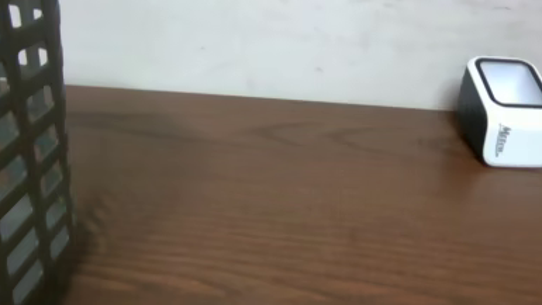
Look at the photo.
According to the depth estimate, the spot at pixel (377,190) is 43.1 cm from the camera.
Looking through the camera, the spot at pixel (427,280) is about 33.1 cm away.
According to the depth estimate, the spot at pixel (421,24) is 55.5 cm from the camera.
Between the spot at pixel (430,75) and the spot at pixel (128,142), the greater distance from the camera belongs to the spot at pixel (430,75).
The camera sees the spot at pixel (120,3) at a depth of 56.7 cm.
